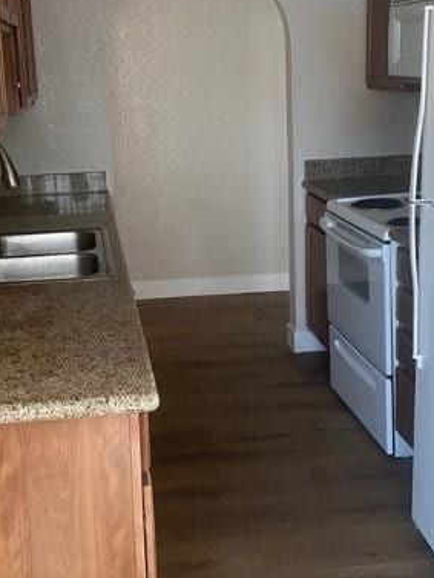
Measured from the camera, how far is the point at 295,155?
441 cm

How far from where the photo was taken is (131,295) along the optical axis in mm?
2558

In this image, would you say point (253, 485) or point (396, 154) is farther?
point (396, 154)

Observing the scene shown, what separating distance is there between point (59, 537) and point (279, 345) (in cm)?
307

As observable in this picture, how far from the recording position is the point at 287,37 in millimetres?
4290

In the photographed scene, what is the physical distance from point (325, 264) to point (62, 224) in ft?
4.42

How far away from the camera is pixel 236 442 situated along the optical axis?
3651 millimetres

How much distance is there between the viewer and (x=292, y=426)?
12.4 feet

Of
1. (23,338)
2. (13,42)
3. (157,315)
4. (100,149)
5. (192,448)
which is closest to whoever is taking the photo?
(23,338)

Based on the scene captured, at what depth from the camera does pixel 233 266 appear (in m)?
5.85

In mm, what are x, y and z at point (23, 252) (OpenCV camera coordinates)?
(-793, -151, 3446)

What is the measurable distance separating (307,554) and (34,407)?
57.2 inches

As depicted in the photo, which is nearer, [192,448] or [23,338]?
[23,338]

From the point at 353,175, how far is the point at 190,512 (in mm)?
2134

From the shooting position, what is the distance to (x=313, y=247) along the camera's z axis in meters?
4.41

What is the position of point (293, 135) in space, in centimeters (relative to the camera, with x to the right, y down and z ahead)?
(39, -79, 439)

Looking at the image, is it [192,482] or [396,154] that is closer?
[192,482]

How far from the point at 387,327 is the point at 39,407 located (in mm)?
1921

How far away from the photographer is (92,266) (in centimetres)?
316

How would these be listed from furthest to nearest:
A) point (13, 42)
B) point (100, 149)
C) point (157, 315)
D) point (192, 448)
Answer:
1. point (157, 315)
2. point (100, 149)
3. point (192, 448)
4. point (13, 42)

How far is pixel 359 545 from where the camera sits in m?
2.89

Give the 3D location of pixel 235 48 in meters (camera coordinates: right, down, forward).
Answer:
(0.12, -1.58, 5.52)

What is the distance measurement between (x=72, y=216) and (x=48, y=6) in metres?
1.08
